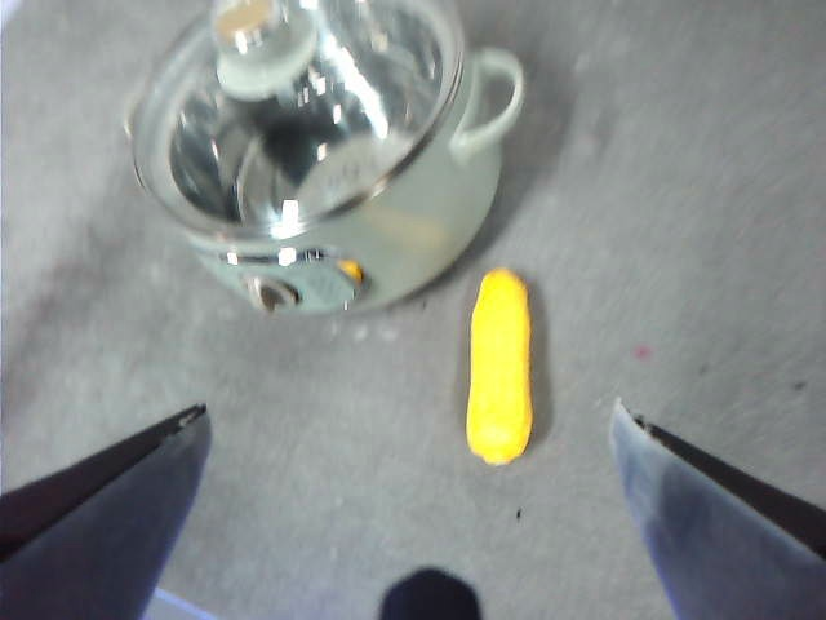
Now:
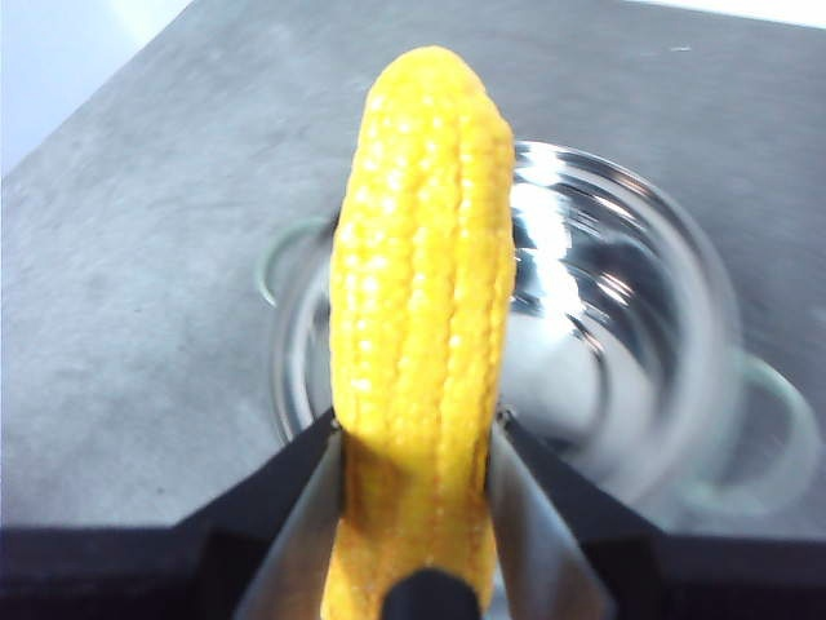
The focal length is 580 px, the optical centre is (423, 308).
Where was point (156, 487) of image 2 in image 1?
[98, 352]
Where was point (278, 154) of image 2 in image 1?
[137, 77]
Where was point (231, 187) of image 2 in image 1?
[102, 115]
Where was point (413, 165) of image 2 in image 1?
out of view
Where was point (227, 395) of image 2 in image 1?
[140, 268]
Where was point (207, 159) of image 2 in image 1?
[75, 101]
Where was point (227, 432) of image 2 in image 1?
[147, 293]
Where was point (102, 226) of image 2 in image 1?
out of view
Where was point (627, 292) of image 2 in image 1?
[415, 57]
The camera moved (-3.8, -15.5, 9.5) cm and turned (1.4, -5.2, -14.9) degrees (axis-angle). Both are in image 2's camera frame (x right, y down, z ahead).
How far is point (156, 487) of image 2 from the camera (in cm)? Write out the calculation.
Match in image 1: (98, 352)
Lens distortion: small
Corrected for the turn = (98, 352) rotated by (-1.4, 5.2, 14.9) degrees = (161, 289)
Shift in y = 289 − 487 = -198 px
Pixels from centre = 289 − 308 = -19 px
Depth = (focal length × move down − pixels from centre × move ahead) / shift = (580 × (-15.5) − (-19) × 9.5) / (-198) = (-8990 − (-180.5)) / (-198) = -8809.5 / (-198) = 44.5 cm
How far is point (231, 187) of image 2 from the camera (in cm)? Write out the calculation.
Match in image 1: (102, 115)
Lens distortion: small
Corrected for the turn = (102, 115) rotated by (-1.4, 5.2, 14.9) degrees = (224, 72)
Shift in y = 72 − 187 = -115 px
Pixels from centre = 72 − 308 = -236 px
Depth = (focal length × move down − pixels from centre × move ahead) / shift = (580 × (-15.5) − (-236) × 9.5) / (-115) = (-8990 − (-2242)) / (-115) = -6748 / (-115) = 58.7 cm
